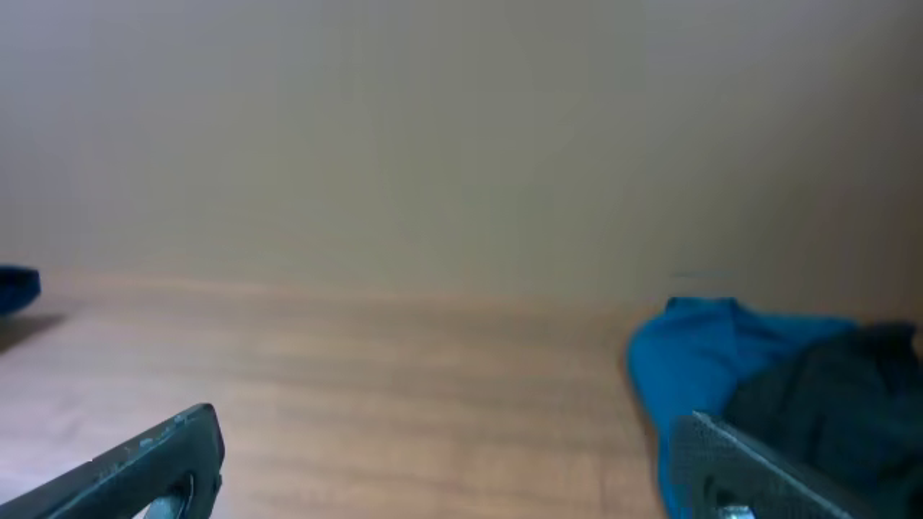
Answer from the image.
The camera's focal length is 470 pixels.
### In 3D, how far are the fingertips from the black garment seen at 831,405? No need to be exact. Say it as you would aloud.
Three hundred forty-seven millimetres.

